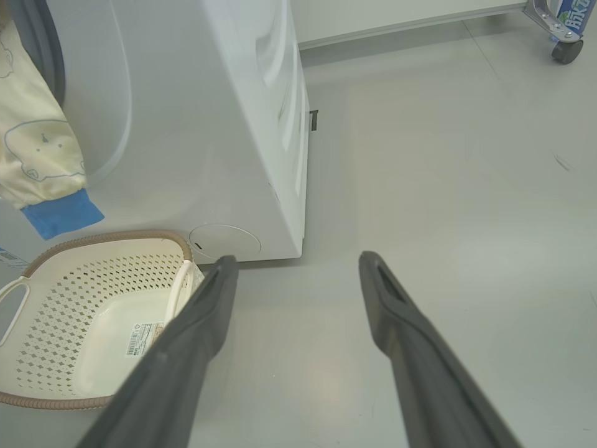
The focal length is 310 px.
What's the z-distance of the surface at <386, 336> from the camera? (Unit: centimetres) 8.2cm
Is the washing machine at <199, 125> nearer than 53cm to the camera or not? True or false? true
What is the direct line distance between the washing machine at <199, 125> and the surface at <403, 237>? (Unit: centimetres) 36.0cm
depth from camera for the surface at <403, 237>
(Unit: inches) 19.9in
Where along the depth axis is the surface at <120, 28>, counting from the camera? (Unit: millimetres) 223mm
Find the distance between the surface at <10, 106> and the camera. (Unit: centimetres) 26.4cm
